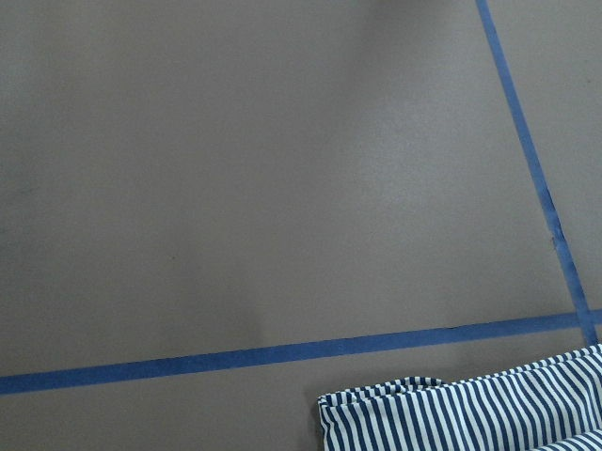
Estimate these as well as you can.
Give me the range from the camera to point x=513, y=190.
A) 2.7 inches B) 1.2 inches C) 12.4 inches D) 5.7 inches
C) 12.4 inches
what is distance of point x=224, y=345 to the camera
A) 6.3 inches B) 17.0 inches C) 10.3 inches D) 3.8 inches
C) 10.3 inches
Compute the depth of point x=493, y=165 in camera coordinates.
A) 12.6 inches B) 1.7 inches C) 3.3 inches D) 6.5 inches
A) 12.6 inches
I'd like to know the distance between point x=455, y=42 and point x=305, y=158.
A) 6.5 inches B) 3.0 inches
A) 6.5 inches
Looking at this photo, what's the depth of point x=455, y=42?
A) 14.0 inches B) 7.7 inches
A) 14.0 inches
I need to know which of point x=305, y=158 and point x=227, y=363 is farther from the camera.
A) point x=227, y=363 B) point x=305, y=158
B) point x=305, y=158
How far would I have to move to get from point x=227, y=363 to point x=493, y=165 in a straight line?
A) 9.1 inches B) 0.9 inches C) 2.0 inches D) 4.3 inches
A) 9.1 inches
What is the distance between the camera and point x=523, y=384?
A) 10.4 inches B) 20.8 inches C) 14.7 inches D) 7.4 inches
A) 10.4 inches
